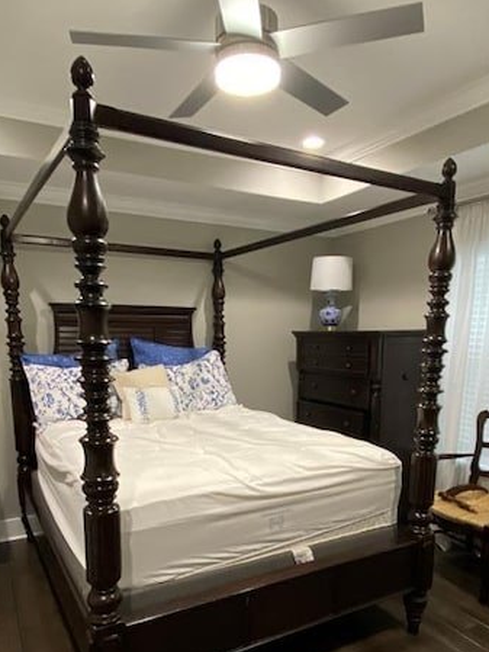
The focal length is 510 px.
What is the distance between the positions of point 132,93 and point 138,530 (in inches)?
86.7

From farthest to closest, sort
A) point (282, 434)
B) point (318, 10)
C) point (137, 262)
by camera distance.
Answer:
point (137, 262), point (282, 434), point (318, 10)

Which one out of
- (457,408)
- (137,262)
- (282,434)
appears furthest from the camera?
(137,262)

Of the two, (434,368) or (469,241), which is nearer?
(434,368)

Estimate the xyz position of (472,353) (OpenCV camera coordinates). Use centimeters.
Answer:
(152, 22, 341)

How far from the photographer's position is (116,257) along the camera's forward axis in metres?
3.98

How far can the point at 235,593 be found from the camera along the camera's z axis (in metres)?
1.76

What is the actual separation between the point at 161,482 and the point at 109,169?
7.16 feet

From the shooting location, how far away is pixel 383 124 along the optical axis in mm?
3269

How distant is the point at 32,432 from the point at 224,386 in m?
1.38

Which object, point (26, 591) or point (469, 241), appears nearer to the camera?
point (26, 591)

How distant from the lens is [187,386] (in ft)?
12.2

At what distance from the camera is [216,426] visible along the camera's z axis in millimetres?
3155

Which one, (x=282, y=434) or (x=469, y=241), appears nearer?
(x=282, y=434)

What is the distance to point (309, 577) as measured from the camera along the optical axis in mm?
1935

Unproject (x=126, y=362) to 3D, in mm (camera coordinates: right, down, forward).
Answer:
(-857, 301, 3748)

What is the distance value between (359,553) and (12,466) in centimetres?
254

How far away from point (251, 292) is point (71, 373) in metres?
1.80

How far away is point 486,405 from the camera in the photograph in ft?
10.8

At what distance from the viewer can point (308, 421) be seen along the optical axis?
4.30m

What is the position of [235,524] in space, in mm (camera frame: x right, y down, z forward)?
(-34, 792, 1895)

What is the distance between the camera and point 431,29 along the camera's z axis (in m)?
2.34

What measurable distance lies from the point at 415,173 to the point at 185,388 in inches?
79.9
